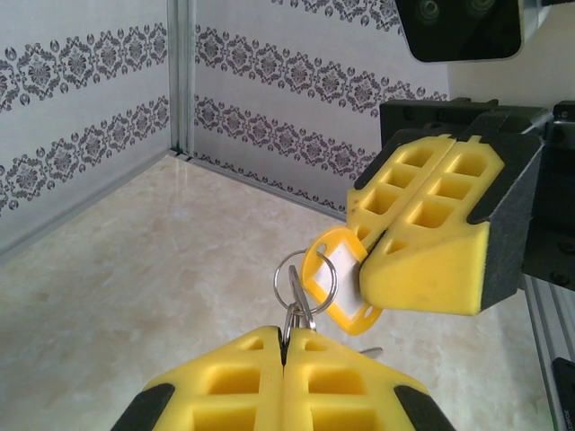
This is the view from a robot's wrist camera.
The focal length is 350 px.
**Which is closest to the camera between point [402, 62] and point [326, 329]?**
point [326, 329]

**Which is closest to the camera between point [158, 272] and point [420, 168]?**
point [420, 168]

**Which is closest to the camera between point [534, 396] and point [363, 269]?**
point [363, 269]

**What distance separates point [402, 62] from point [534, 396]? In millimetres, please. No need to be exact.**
499 mm

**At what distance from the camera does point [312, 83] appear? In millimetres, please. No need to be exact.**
628 mm

